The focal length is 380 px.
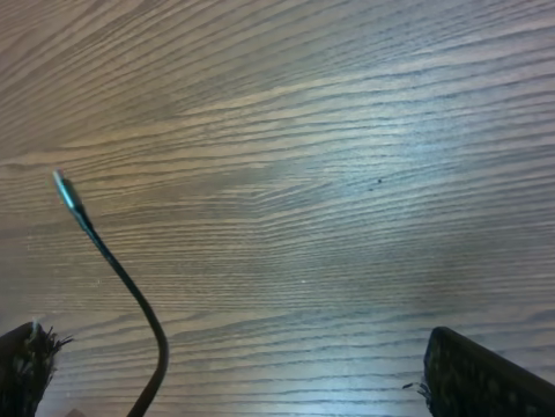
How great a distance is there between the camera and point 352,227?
264 mm

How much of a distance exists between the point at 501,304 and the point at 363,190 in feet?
0.350

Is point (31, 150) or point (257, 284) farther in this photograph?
point (31, 150)

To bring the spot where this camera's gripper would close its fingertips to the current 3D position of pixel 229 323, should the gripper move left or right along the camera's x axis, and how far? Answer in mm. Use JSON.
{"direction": "left", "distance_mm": 30}

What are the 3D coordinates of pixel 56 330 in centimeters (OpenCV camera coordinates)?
(-22.2, 12.3, 35.7)

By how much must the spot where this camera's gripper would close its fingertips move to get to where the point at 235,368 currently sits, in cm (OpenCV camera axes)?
(-2.5, 9.3, 20.2)

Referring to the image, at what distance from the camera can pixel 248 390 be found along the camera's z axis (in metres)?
0.294

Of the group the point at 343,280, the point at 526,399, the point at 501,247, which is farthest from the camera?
the point at 343,280

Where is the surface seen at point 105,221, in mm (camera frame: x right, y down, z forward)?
(-157, 12, 330)

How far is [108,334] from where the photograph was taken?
336mm

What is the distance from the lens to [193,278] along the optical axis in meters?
0.304

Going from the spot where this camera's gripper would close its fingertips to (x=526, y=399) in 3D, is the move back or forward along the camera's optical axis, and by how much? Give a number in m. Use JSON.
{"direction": "back", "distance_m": 0.028}

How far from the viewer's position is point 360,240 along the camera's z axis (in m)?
0.262

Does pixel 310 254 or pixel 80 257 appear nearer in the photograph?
pixel 310 254

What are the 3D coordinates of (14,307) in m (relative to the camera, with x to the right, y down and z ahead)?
(-0.280, 0.106, 0.375)

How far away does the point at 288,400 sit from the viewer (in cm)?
28.4

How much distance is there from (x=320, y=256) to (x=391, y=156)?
83mm

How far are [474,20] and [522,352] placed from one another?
0.202 meters

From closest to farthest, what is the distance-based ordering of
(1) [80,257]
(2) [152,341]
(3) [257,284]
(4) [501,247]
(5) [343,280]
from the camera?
(4) [501,247]
(5) [343,280]
(3) [257,284]
(2) [152,341]
(1) [80,257]

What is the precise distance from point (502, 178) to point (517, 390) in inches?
7.75

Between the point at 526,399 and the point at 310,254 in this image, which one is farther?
the point at 310,254

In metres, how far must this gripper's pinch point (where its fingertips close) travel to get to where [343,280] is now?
0.181

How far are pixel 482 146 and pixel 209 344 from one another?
242 millimetres

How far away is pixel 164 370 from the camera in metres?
0.318

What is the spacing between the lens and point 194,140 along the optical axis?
298 mm

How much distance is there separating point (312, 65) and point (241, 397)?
0.258 metres

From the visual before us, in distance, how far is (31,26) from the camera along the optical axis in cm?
34.8
